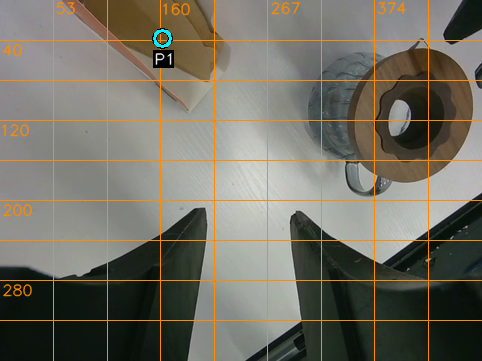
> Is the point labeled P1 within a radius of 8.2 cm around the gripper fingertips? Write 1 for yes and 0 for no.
0
